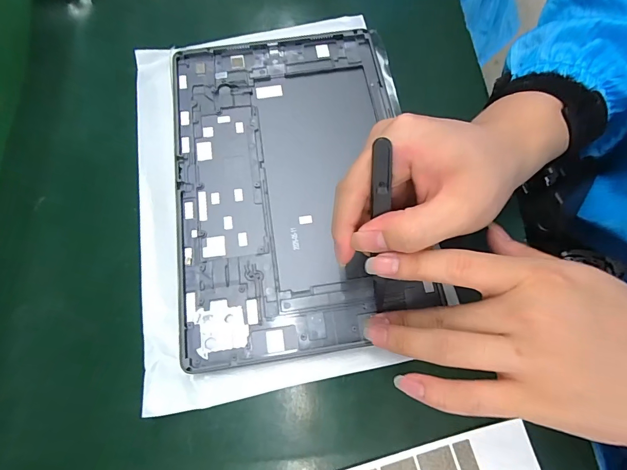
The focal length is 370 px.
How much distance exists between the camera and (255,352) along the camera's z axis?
0.741ft

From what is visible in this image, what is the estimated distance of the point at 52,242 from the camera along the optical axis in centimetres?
26.3

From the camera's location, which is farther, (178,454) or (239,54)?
(239,54)

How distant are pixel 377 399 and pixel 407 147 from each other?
0.479 ft

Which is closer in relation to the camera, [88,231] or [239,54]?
[88,231]

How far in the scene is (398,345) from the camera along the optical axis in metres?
0.197

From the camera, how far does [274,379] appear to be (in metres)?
0.221

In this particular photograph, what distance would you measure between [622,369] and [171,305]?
0.234 meters

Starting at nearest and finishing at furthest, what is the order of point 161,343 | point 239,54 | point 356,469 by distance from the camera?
1. point 356,469
2. point 161,343
3. point 239,54

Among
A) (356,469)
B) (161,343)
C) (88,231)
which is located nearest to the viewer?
(356,469)

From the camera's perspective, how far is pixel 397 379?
0.620 feet

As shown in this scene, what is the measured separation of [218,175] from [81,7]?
0.785 ft

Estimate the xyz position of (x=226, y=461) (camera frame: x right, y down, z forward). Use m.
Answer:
(-0.050, 0.129, 0.209)

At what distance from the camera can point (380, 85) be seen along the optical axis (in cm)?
29.7

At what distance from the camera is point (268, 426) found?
8.40 inches

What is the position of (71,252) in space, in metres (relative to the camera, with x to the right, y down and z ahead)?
(-0.172, 0.012, 0.260)

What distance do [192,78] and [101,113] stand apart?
0.272 feet

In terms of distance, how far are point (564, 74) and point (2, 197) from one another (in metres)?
0.406

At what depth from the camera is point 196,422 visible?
214mm

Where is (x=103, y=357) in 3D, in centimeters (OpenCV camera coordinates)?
(-13.4, 7.8, 23.3)

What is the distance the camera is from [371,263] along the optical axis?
19.3 cm

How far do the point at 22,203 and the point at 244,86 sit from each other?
0.190 meters

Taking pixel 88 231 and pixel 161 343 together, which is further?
pixel 88 231
